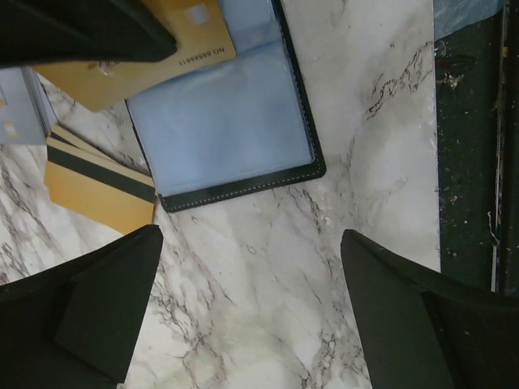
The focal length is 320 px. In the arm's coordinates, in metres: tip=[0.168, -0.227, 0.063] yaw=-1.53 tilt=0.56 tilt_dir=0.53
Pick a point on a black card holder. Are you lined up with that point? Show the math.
Black card holder: pixel (191, 198)
Spot straight below the gripper: (275, 198)
Error right in the picture ≈ -0.053 m
Error up in the picture ≈ -0.003 m
Picture right, in the arm's axes = (cos(yaw), sin(yaw)) = (cos(-1.53), sin(-1.53)) = (0.041, -0.999)
Picture up, in the arm's axes = (-sin(yaw), cos(yaw)) = (0.999, 0.041)
Move = error right · picture right + error up · picture up = -0.053 · (0.041, -0.999) + (-0.003) · (0.999, 0.041) = (-0.005, 0.053) m
Target = tip + move = (0.168, -0.227) + (-0.005, 0.053) = (0.163, -0.174) m
Length of the move = √((-0.005)² + 0.053²) = 0.053 m
Lined up (within 0.02 m)? 0.053 ≥ 0.02, so no
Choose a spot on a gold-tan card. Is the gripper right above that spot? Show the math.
Gold-tan card: pixel (98, 84)
Spot straight below the gripper: (275, 198)
Error right in the picture ≈ -0.083 m
Error up in the picture ≈ 0.068 m
Picture right, in the arm's axes = (cos(yaw), sin(yaw)) = (cos(-1.53), sin(-1.53)) = (0.041, -0.999)
Picture up, in the arm's axes = (-sin(yaw), cos(yaw)) = (0.999, 0.041)
Move = error right · picture right + error up · picture up = -0.083 · (0.041, -0.999) + 0.068 · (0.999, 0.041) = (0.065, 0.086) m
Target = tip + move = (0.168, -0.227) + (0.065, 0.086) = (0.233, -0.141) m
Length of the move = √(0.065² + 0.086²) = 0.108 m
Lined up (within 0.02 m)? 0.108 ≥ 0.02, so no
